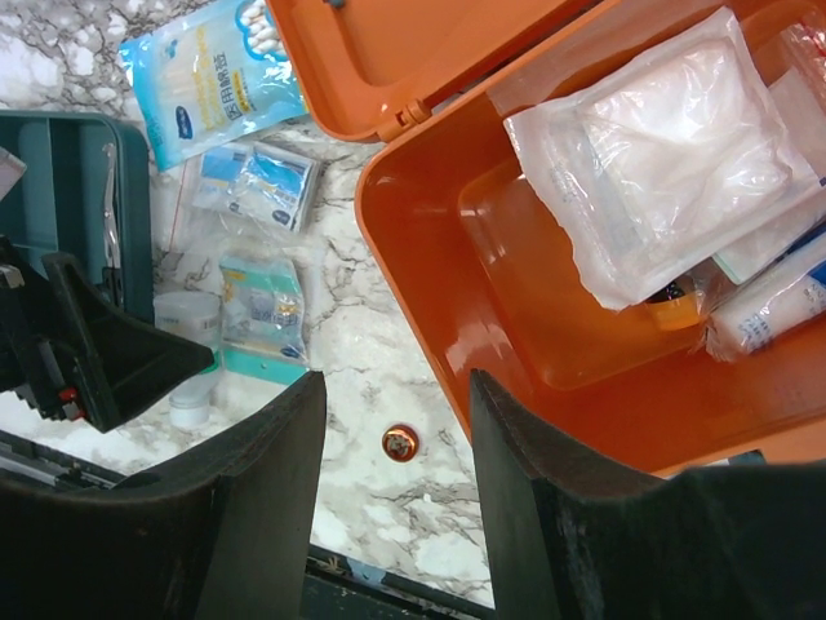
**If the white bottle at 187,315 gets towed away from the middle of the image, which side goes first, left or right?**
left

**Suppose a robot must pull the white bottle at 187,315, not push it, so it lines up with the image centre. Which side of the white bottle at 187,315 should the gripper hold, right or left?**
right

